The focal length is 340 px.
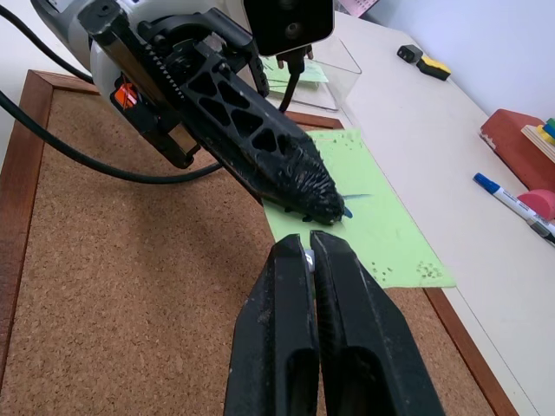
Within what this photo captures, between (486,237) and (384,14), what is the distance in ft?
2.62

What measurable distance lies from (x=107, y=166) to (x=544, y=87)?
0.72 m

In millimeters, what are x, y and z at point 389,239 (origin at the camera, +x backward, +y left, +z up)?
(-124, -43, -11)

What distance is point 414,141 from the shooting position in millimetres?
454

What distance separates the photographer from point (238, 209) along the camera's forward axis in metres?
0.24

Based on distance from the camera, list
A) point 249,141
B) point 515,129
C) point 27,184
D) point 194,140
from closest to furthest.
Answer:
point 249,141 < point 194,140 < point 27,184 < point 515,129

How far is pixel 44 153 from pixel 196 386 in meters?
0.17

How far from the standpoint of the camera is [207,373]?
16.4 centimetres

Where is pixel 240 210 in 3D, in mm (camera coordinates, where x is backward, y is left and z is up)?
(-242, 23, -1)

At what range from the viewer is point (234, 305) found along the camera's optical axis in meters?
0.19

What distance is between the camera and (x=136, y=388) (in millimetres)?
149

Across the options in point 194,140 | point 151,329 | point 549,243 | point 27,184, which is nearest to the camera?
point 194,140

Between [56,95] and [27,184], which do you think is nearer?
[27,184]

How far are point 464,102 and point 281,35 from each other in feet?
2.07

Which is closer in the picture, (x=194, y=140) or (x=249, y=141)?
(x=249, y=141)

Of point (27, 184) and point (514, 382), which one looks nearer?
point (27, 184)

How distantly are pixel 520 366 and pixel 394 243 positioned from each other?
9.05 inches

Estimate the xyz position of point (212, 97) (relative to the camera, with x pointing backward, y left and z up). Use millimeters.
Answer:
(-125, 22, 41)

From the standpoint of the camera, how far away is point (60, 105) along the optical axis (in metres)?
0.25

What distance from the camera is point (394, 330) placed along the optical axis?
6.3cm

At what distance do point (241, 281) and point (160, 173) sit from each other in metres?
0.10

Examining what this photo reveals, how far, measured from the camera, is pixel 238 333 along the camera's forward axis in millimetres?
63

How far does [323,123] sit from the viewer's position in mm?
369
